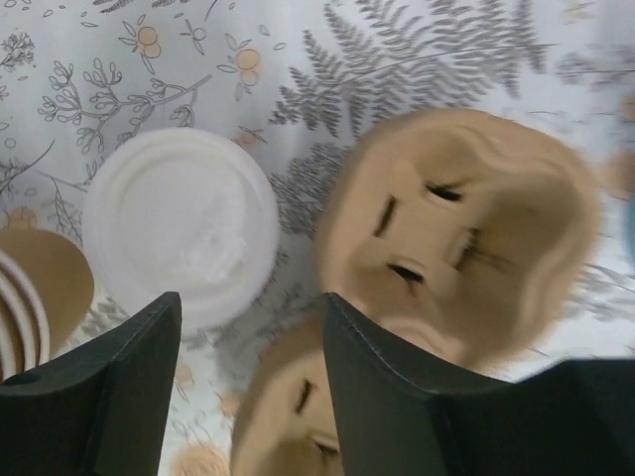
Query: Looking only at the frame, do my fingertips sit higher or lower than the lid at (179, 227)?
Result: lower
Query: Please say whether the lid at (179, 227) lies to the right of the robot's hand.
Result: no
